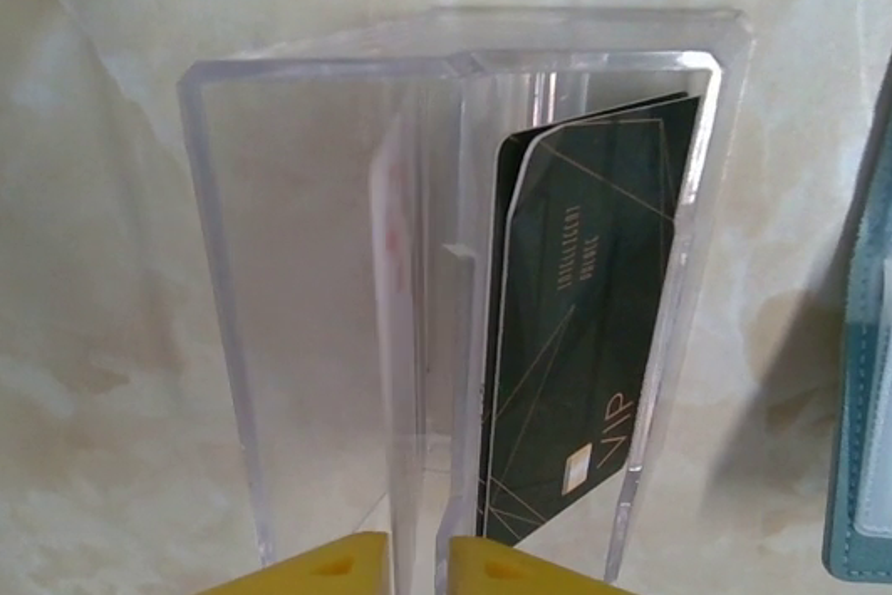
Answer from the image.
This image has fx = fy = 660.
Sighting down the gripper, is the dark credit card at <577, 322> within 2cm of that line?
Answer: no
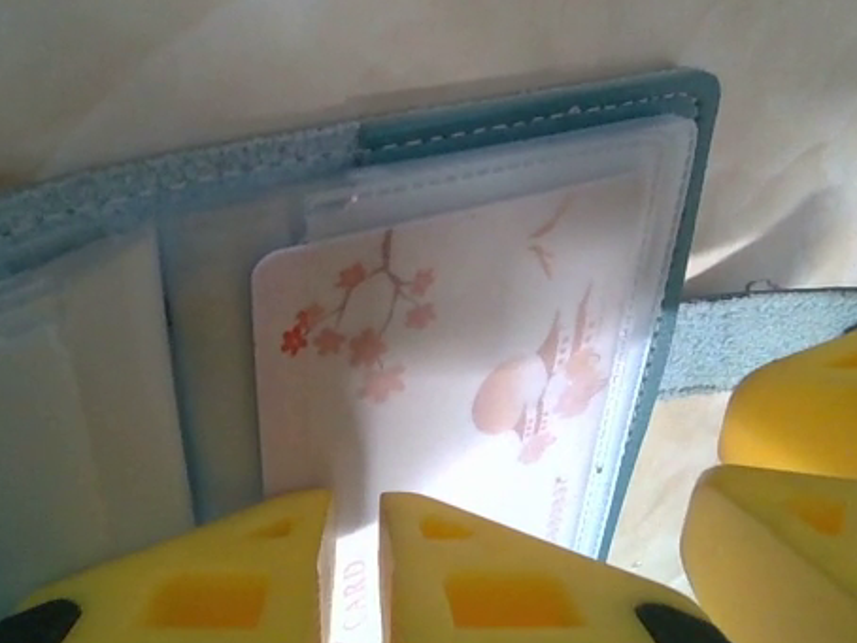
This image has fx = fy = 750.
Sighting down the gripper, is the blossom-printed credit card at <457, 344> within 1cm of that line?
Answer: no
